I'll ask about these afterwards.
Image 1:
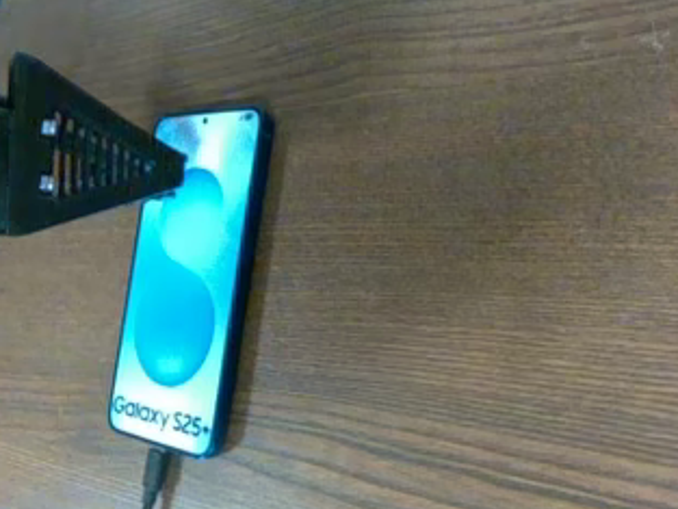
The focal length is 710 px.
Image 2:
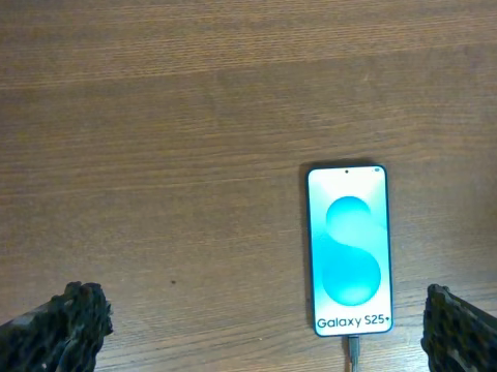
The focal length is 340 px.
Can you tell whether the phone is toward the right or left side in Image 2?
right

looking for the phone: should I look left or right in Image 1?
left

